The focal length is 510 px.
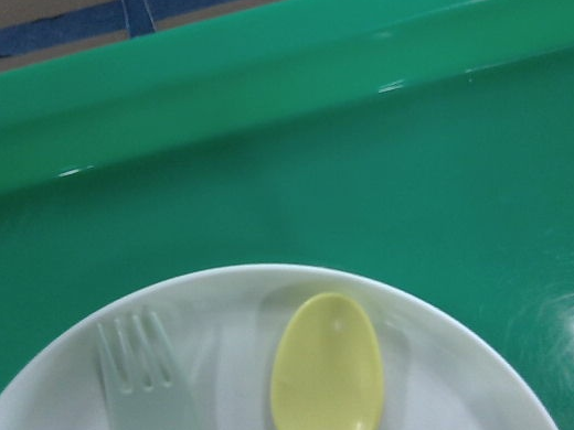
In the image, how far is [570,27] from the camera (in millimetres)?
166

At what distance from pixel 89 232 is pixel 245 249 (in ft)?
0.17

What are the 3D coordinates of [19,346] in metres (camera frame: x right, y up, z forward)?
(-0.087, -0.043, 0.167)

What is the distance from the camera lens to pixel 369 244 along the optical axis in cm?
16.8

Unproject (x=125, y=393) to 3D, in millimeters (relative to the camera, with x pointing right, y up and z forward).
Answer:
(-50, -55, 158)

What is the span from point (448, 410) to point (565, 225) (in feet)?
0.24

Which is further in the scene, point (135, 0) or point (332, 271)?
point (135, 0)

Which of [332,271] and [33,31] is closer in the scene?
[332,271]

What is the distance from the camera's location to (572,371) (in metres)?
0.17

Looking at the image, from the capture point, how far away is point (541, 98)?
0.17 metres

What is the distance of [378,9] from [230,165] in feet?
0.21

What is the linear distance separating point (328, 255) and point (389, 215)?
24mm

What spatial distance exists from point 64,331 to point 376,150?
11.8cm

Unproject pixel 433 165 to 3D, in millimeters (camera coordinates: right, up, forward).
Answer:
(48, 16, 168)

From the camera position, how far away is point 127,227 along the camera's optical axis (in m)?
0.17

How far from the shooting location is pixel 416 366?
0.16 metres

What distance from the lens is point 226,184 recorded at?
0.17m

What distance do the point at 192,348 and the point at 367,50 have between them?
0.11 metres

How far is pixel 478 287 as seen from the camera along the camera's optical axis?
16.7cm

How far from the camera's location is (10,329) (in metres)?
0.17
